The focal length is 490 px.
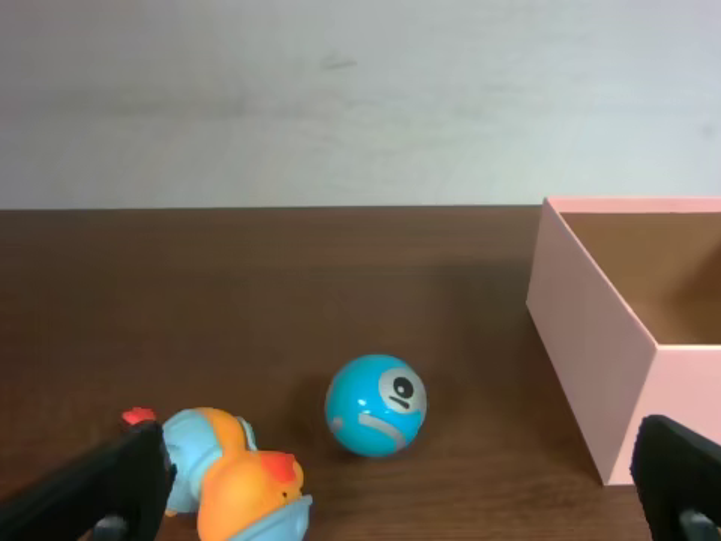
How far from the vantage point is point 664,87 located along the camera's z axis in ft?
1.755

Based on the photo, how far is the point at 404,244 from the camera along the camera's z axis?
0.530 meters

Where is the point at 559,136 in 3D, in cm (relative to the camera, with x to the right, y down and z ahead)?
(24.0, -16.2, 56.8)

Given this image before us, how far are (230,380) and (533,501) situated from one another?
21.6cm

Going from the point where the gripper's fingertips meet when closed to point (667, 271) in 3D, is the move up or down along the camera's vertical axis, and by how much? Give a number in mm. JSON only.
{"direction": "up", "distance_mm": 33}

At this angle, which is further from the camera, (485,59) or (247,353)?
(485,59)

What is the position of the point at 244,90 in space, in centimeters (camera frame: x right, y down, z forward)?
(-12.8, -20.0, 55.7)

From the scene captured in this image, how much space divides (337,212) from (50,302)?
305 millimetres

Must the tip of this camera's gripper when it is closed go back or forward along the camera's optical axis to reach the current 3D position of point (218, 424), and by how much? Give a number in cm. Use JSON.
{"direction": "forward", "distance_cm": 16.1}

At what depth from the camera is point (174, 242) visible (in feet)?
1.802

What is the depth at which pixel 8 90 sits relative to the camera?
22.33 inches

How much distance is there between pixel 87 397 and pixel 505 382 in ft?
0.945

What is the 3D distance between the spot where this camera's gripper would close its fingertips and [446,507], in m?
0.195

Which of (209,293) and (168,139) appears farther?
(168,139)

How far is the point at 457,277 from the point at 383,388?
22.6 cm

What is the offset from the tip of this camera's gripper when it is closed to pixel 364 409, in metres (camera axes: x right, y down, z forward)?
(-0.006, 0.040, 0.164)

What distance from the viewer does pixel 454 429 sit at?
0.307 metres

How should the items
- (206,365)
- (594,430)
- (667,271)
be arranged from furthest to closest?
(667,271), (206,365), (594,430)

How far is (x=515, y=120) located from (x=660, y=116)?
0.579ft

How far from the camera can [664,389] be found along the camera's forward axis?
222 millimetres

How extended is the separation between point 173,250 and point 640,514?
1.561 feet

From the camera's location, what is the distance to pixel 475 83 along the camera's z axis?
542 mm

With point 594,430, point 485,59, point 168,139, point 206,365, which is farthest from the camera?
point 168,139

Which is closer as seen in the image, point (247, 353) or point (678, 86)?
point (247, 353)

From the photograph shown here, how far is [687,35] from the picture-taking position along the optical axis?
1.660ft

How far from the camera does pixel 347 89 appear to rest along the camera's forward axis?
0.552 meters

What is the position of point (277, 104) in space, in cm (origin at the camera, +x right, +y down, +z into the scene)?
(-9.3, -18.8, 56.3)
